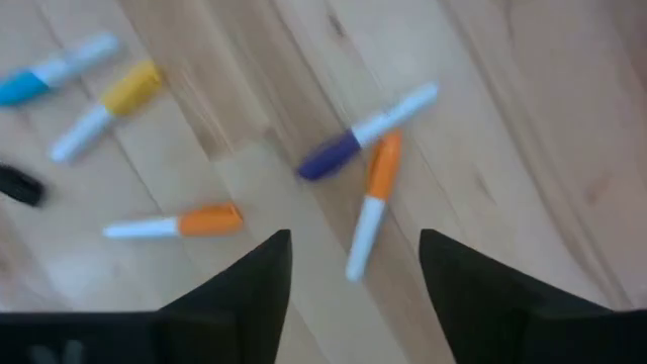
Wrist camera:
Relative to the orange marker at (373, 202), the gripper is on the left.
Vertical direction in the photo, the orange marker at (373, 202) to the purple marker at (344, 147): up.
